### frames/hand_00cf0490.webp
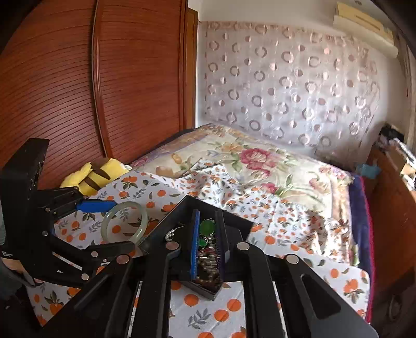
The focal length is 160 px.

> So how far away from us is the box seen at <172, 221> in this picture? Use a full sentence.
The estimated depth of the box seen at <172, 221> from the camera is 25.8 cm.
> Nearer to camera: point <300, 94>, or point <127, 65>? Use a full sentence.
Measured from the camera, the closer of point <300, 94> and point <127, 65> is point <127, 65>.
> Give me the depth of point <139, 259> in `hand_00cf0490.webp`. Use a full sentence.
The depth of point <139, 259> in `hand_00cf0490.webp` is 7.1 cm.
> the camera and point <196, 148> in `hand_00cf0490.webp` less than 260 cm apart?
Yes
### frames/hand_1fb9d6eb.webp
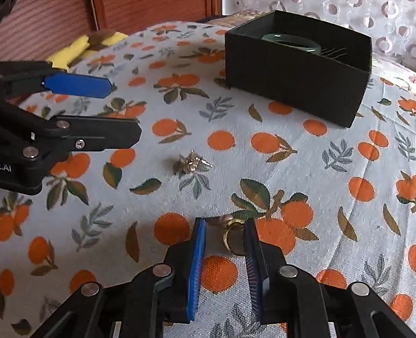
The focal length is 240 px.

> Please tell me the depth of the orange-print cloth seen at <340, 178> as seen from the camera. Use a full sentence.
The estimated depth of the orange-print cloth seen at <340, 178> from the camera is 14.6 cm.
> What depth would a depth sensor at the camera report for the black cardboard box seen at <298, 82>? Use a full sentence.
The estimated depth of the black cardboard box seen at <298, 82> from the camera is 17.5 cm.
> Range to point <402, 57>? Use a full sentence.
Point <402, 57> is at a depth of 126.8 cm.
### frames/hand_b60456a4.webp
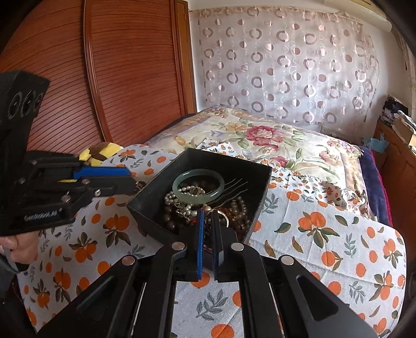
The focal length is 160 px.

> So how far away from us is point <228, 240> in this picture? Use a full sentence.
Point <228, 240> appears at a camera distance of 8.7 cm.
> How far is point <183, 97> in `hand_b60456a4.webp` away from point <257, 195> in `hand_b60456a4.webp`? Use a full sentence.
The actual distance between point <183, 97> in `hand_b60456a4.webp` and point <257, 195> in `hand_b60456a4.webp` is close to 127.5 cm.
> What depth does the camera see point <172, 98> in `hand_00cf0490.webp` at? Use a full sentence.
The camera sees point <172, 98> in `hand_00cf0490.webp` at a depth of 112.8 cm.
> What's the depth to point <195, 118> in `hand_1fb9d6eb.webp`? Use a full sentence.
From the lens, point <195, 118> in `hand_1fb9d6eb.webp` is about 19.6 cm away.
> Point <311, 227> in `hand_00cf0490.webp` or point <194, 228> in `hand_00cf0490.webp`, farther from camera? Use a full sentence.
Between point <311, 227> in `hand_00cf0490.webp` and point <194, 228> in `hand_00cf0490.webp`, the object deeper in the scene is point <311, 227> in `hand_00cf0490.webp`.
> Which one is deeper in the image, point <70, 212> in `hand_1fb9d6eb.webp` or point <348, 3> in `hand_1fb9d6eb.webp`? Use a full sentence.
In terms of distance to the camera, between point <348, 3> in `hand_1fb9d6eb.webp` and point <70, 212> in `hand_1fb9d6eb.webp` the larger belongs to point <348, 3> in `hand_1fb9d6eb.webp`.
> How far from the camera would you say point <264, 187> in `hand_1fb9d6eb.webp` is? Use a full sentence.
The range from the camera to point <264, 187> in `hand_1fb9d6eb.webp` is 14.8 cm.
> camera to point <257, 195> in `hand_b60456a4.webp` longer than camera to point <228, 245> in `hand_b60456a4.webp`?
Yes
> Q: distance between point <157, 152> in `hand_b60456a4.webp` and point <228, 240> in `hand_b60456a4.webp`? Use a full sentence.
The Euclidean distance from point <157, 152> in `hand_b60456a4.webp` to point <228, 240> in `hand_b60456a4.webp` measures 30.4 cm.
